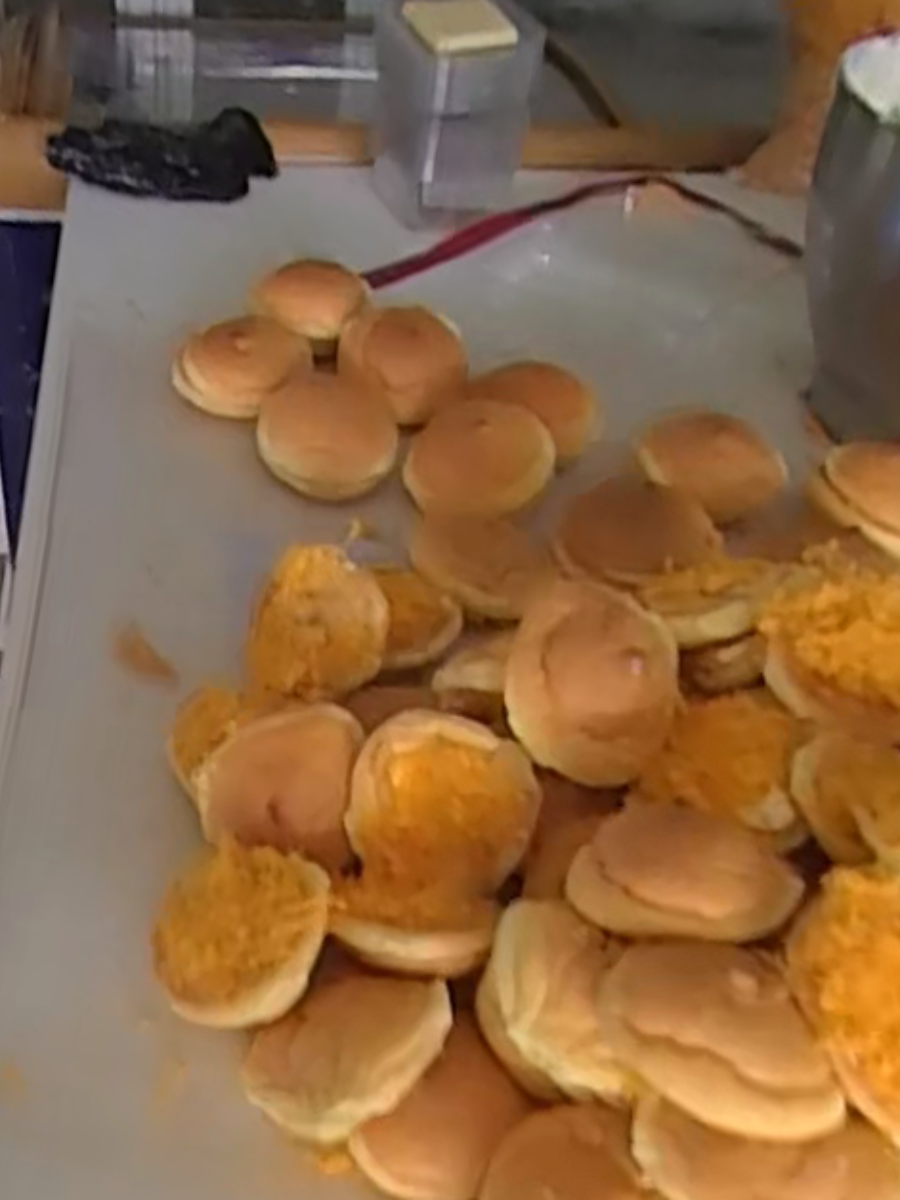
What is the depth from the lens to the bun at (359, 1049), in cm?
47.8
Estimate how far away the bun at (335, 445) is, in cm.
77.3
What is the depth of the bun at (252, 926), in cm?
50.9
